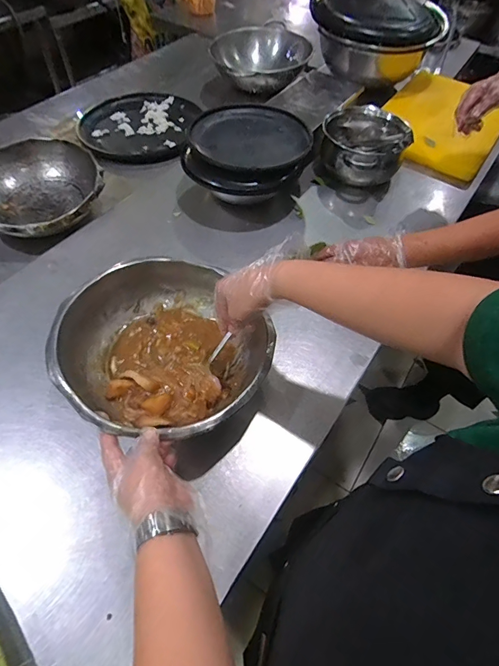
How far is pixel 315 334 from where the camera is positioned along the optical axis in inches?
25.75

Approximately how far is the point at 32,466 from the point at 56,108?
4.168 ft

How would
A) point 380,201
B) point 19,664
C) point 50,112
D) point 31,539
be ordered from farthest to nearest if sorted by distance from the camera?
point 50,112 > point 380,201 > point 31,539 > point 19,664

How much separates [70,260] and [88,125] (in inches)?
26.07

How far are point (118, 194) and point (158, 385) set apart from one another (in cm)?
63.3

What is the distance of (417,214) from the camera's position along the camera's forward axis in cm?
87.5

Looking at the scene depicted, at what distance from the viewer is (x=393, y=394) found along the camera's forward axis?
5.308 feet

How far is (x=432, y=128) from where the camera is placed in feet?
3.777

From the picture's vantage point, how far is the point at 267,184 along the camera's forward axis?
779 millimetres

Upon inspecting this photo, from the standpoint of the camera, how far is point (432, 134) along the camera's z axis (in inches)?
45.65

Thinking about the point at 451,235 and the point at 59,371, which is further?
the point at 451,235

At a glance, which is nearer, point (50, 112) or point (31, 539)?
point (31, 539)

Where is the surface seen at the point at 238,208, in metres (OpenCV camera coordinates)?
(-0.023, -0.265, 0.833)

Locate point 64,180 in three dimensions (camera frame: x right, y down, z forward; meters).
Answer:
(-0.448, -0.370, 0.961)

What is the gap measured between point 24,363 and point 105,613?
36.4 centimetres

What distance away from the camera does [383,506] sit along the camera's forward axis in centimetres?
27.1

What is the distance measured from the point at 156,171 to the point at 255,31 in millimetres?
751

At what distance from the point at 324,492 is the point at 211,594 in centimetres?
114.2

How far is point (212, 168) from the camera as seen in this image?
760 mm

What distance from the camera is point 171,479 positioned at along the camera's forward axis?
0.396 meters

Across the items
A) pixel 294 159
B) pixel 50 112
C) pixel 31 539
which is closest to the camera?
pixel 31 539

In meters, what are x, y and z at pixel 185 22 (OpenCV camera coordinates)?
(-0.324, -1.564, 1.982)

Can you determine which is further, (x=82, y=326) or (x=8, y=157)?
(x=8, y=157)
